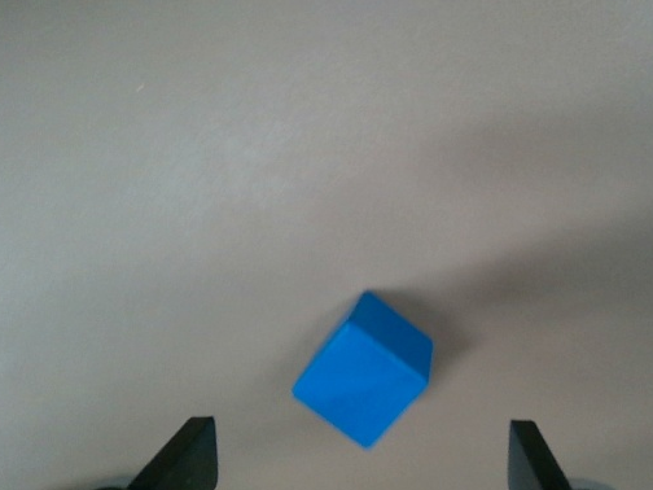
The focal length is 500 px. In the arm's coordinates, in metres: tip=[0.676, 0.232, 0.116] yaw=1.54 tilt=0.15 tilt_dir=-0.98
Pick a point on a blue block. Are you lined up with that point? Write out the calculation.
Blue block: at (369, 368)
Going straight down, the gripper lands at: (396, 344)
Error right in the picture ~ -0.012 m
Error up in the picture ~ -0.009 m
Picture right, in the arm's axes = (cos(yaw), sin(yaw)) = (cos(1.54), sin(1.54)) = (0.031, 1.000)
Picture up, in the arm's axes = (-sin(yaw), cos(yaw)) = (-1.000, 0.031)
Move = error right * picture right + error up * picture up = -0.012 * (0.031, 1.000) + (-0.009) * (-1.000, 0.031) = (0.009, -0.012) m
Target = tip + move = (0.676, 0.232) + (0.009, -0.012) = (0.685, 0.220) m
Distance to move = sqrt(0.009**2 + (-0.012)**2) = 0.015 m
Lined up (within 0.02 m)? 0.015 < 0.02, so yes
